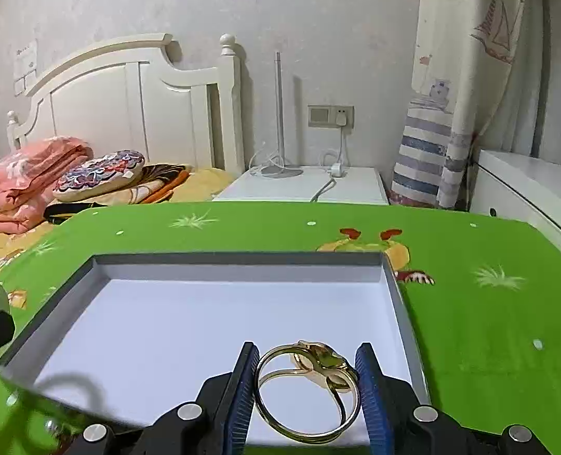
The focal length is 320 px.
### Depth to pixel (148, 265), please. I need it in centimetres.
~29.5 centimetres

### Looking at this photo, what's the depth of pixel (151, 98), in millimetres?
~1239 millimetres

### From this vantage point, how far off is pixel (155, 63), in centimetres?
~116.5 centimetres

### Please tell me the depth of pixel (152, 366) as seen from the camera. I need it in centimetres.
~20.0 centimetres

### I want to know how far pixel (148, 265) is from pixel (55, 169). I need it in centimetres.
~128.1 centimetres

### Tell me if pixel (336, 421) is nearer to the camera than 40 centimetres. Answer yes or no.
Yes

